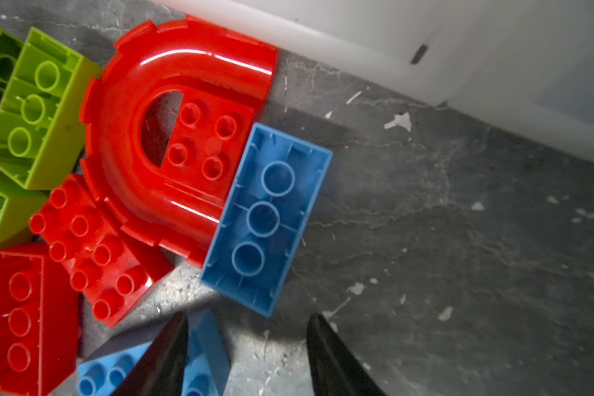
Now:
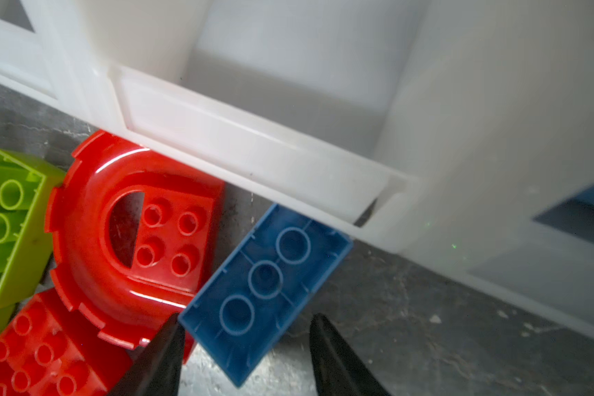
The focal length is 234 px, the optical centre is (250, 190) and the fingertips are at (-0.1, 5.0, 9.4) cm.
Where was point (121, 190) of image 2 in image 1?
[160, 88]
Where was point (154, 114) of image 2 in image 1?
out of view
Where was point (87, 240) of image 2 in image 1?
[120, 135]
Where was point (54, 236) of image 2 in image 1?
[87, 128]
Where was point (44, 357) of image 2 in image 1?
[80, 228]
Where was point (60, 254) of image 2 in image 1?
[91, 147]
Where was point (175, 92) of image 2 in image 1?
out of view
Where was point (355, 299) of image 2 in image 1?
[391, 187]
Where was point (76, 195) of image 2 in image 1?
[113, 88]
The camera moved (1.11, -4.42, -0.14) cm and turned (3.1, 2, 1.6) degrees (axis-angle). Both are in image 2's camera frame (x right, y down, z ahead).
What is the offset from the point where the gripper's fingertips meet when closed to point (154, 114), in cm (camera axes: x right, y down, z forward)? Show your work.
Same point in image 1: out of view, so can't triangulate
Estimated depth ~ 8.2 cm
Right of the camera ~ -3.4 cm
Down from the camera ~ -2.5 cm
From the fingertips = (right, down, depth) - fingertips = (-3.4, -2.5, 8.2) - (-0.1, 5.0, 9.4) = (-3.3, -7.5, -1.2) cm
Between the fingers? no
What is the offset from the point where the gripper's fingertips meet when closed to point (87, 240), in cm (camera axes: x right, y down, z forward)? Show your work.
Same point in image 1: (120, 135)
Lens distortion: small
Without the rotation = (120, 135) rotated by (-3.1, -2, -1.6) degrees = (109, 151)
Parallax in y = 151 - 240 = -89 px
Pixels from centre = 151 - 190 = -39 px
Depth = (focal length * move down - pixels from centre * move ahead) / parallax = (234 * (-4.42) - (-39) * (-0.14)) / (-89) = (-1034.28 - 5.46) / (-89) = -1039.74 / (-89) = 11.7 cm
Right of the camera = (x - centre x) * depth / focal length = (87 - 250) * 11.7 / 234 = -8.2 cm
Down from the camera = (y - centre y) * depth / focal length = (240 - 190) * 11.7 / 234 = 2.5 cm
From the fingertips = (right, down, depth) - fingertips = (-8.2, 2.5, 11.7) - (-0.1, 5.0, 9.4) = (-8.1, -2.5, 2.3) cm
Between the fingers? no
